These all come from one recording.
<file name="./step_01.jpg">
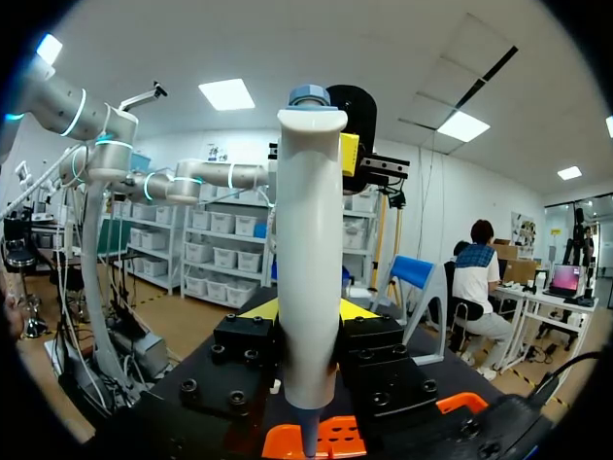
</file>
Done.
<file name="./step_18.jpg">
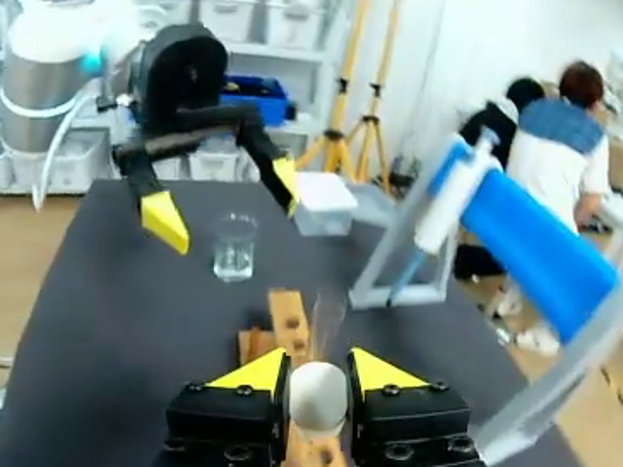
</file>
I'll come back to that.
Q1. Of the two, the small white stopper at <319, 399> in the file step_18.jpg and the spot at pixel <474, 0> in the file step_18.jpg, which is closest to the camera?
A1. small white stopper at <319, 399> in the file step_18.jpg

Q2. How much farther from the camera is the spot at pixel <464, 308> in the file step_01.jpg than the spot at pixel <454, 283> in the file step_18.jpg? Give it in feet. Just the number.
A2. 1.3

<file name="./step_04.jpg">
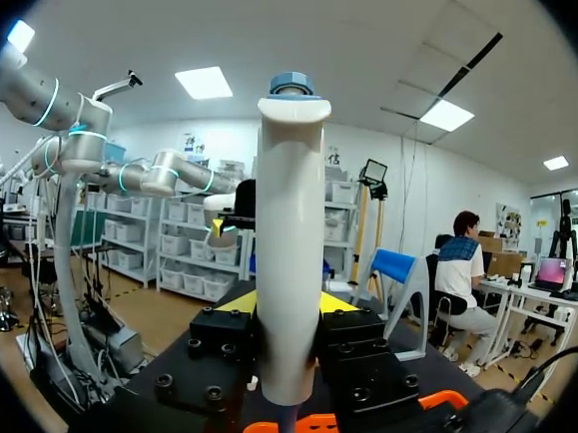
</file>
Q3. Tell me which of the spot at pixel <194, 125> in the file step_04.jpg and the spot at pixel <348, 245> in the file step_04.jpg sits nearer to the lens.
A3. spot at pixel <348, 245> in the file step_04.jpg

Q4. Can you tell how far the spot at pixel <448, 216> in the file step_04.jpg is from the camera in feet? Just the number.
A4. 8.8

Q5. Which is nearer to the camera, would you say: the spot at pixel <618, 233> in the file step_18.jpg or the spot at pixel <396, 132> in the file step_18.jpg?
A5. spot at pixel <618, 233> in the file step_18.jpg

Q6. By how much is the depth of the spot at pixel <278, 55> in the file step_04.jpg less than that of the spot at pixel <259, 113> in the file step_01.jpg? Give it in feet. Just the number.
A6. 2.9

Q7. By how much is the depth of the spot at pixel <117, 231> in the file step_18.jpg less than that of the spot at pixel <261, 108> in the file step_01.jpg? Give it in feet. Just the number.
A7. 5.9

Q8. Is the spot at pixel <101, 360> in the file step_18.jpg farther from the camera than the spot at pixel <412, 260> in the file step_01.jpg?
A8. no

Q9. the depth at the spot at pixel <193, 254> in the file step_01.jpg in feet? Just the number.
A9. 7.6

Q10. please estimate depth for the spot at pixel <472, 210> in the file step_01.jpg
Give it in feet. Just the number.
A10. 8.6

